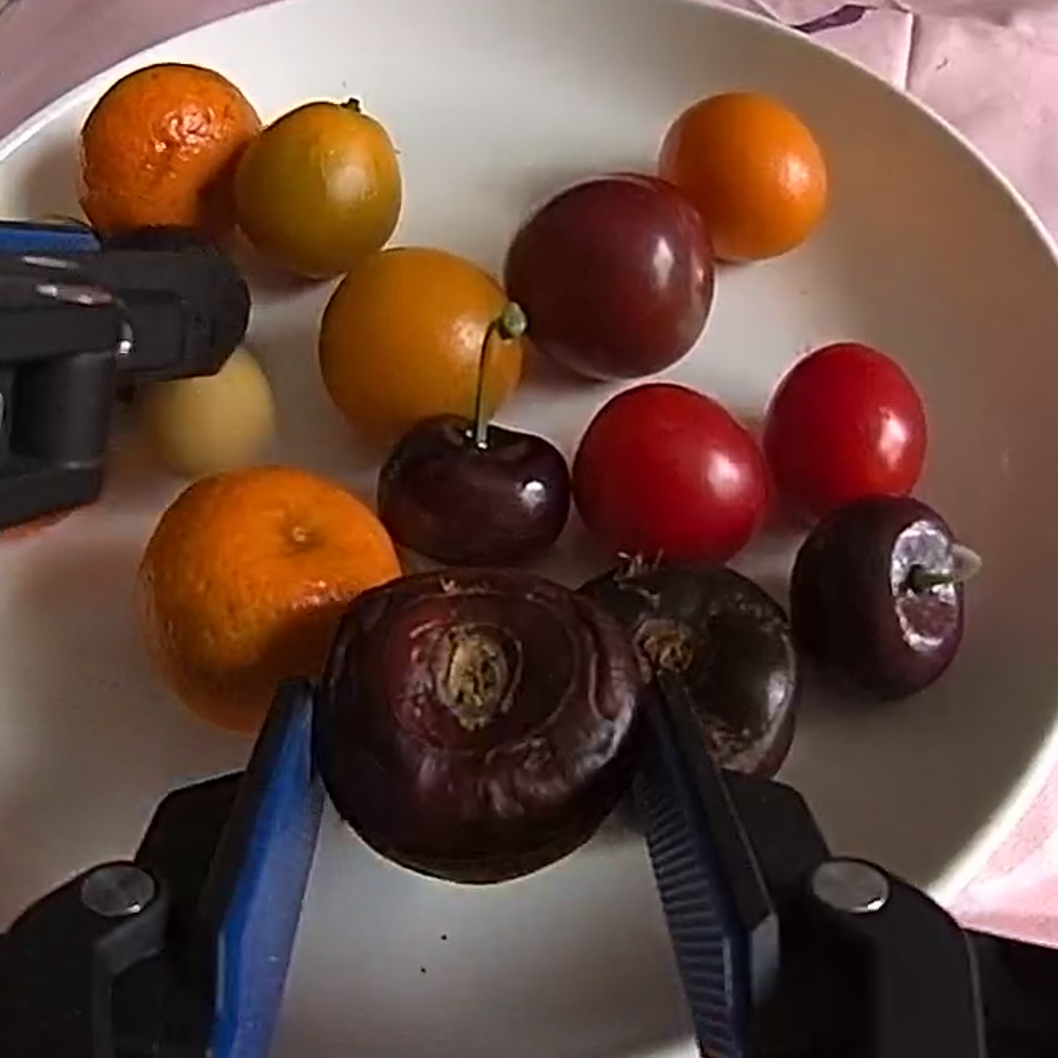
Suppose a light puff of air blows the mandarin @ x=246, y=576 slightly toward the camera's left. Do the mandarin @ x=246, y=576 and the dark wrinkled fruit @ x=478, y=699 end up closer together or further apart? Further apart
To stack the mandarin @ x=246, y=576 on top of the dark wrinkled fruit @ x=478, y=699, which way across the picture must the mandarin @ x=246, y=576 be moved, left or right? Right
